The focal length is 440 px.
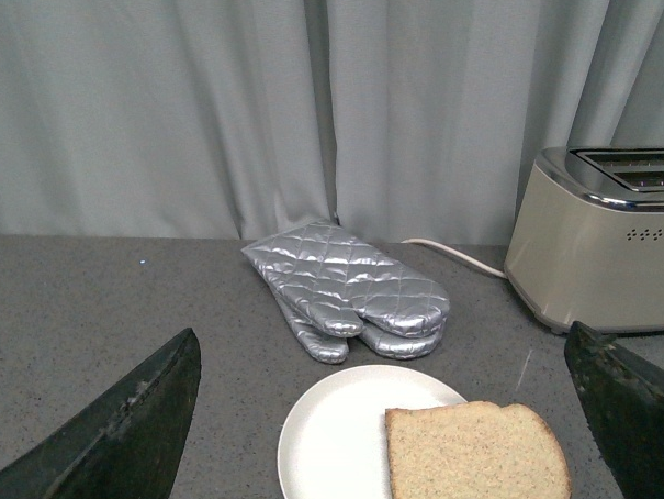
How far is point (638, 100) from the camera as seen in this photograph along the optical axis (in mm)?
585

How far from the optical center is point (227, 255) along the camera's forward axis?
65.1 centimetres

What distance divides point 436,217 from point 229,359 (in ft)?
1.221

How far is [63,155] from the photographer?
619mm

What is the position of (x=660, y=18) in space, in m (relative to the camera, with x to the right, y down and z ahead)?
(0.396, -0.279, 0.527)

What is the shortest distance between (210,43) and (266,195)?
0.214 metres

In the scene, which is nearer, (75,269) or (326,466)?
(326,466)

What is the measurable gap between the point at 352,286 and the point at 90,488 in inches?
18.75

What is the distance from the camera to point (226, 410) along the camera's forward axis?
416 millimetres

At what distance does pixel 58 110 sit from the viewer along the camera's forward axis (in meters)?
0.586

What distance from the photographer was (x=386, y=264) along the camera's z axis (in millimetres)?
567

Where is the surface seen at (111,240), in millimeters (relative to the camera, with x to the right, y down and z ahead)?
(-342, -14, 680)

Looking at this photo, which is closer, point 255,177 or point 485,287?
point 485,287

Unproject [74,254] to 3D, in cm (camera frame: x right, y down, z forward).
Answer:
(-37.9, 0.7, 64.3)

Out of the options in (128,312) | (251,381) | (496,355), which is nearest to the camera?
(251,381)

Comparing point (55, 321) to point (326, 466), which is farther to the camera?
point (55, 321)

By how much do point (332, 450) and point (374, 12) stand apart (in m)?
0.473

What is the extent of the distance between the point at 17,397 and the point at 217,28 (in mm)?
459

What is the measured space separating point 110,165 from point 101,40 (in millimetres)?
165

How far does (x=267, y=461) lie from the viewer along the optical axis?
37.4 centimetres

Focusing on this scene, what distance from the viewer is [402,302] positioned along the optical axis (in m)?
0.491

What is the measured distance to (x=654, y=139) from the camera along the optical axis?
60.0 cm

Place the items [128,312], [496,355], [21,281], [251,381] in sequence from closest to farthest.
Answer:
[251,381], [496,355], [128,312], [21,281]
